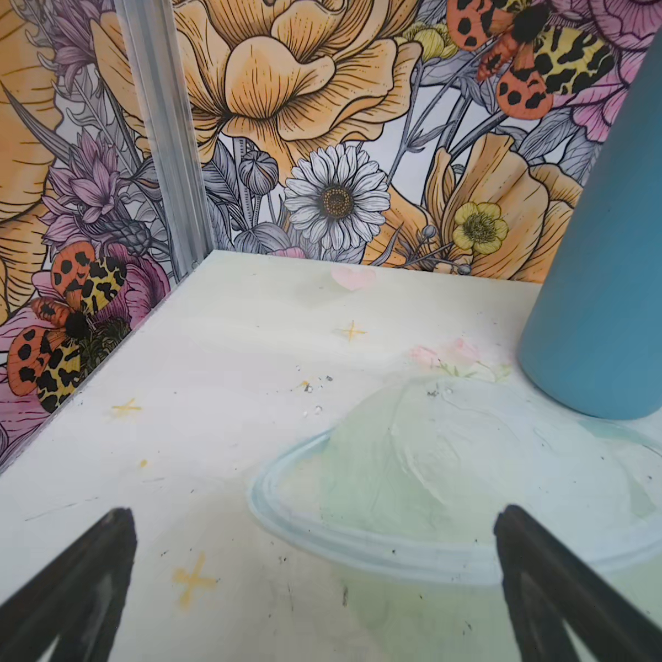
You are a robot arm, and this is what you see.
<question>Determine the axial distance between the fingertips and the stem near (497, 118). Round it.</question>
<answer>34cm from the fingertips.</answer>
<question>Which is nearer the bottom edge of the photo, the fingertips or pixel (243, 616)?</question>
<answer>Pixel (243, 616) is closer to the bottom edge than the fingertips.</answer>
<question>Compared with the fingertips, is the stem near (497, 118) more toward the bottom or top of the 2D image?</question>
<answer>The stem near (497, 118) is closer to the top edge than the fingertips.</answer>
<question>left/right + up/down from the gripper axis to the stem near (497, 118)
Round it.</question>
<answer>It's 17cm right and 9cm up.</answer>
